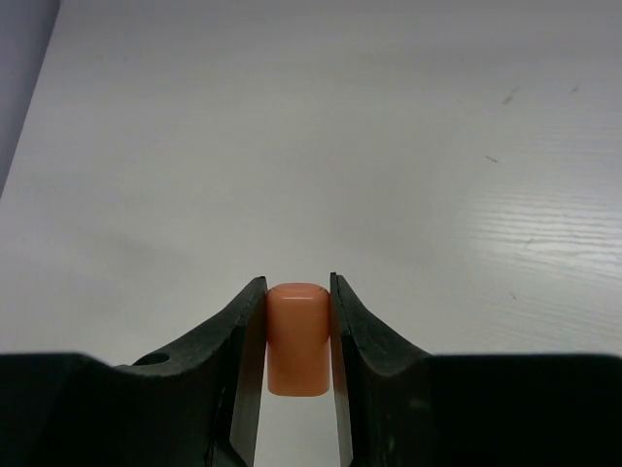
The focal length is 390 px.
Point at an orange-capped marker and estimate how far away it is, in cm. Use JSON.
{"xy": [298, 318], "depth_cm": 13.6}
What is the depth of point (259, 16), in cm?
41.8
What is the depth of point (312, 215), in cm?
34.8
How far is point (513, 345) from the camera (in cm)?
26.8
